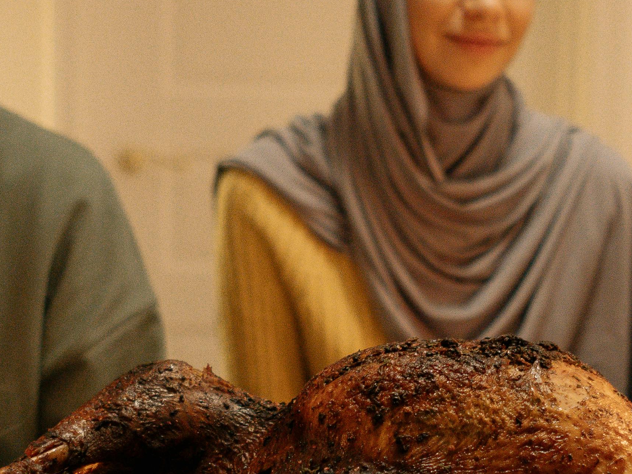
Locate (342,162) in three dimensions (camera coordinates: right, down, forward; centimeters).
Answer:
(5, -14, 230)

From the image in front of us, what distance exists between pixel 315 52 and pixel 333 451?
2190 millimetres

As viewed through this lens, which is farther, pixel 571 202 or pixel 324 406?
pixel 571 202

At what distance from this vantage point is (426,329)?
7.40 feet

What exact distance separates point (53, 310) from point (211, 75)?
1073 millimetres

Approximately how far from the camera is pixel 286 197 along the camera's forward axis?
2.25 metres

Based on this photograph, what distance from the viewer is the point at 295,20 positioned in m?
3.02

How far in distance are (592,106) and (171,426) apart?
2.31 m

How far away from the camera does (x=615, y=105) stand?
310 centimetres

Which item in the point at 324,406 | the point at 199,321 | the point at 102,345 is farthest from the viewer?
the point at 199,321

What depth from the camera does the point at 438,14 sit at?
2.22 metres

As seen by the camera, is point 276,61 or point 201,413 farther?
point 276,61

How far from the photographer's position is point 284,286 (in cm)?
226

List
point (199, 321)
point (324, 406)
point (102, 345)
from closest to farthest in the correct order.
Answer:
1. point (324, 406)
2. point (102, 345)
3. point (199, 321)

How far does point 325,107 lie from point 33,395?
1254 millimetres

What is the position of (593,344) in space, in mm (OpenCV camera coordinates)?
(532, 208, 2344)

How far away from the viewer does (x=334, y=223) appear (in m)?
2.26

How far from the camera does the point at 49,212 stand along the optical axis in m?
2.09

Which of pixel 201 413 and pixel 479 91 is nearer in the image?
pixel 201 413

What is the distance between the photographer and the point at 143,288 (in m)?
2.12

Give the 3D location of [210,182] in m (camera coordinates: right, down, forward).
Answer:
(-0.26, -0.13, 2.99)

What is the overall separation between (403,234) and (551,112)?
111 cm

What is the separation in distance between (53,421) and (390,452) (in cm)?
128
